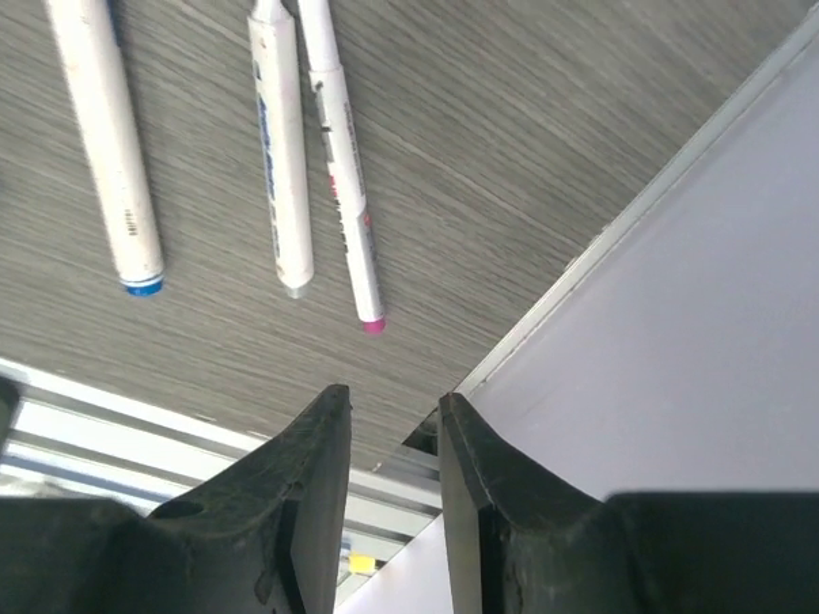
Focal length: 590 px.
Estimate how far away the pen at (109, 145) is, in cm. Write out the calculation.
True size ≈ 1.5 cm
Endpoints: (86, 150), (138, 139)
Size in the image = √((138 - 86)² + (150 - 139)²) = 53 px
Depth = focal length × true size / size in the image = 590 × 1.5 / 53 = 16.7 cm
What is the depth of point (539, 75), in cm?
18.3
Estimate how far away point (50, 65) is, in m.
0.17
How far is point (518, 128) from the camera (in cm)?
19.4
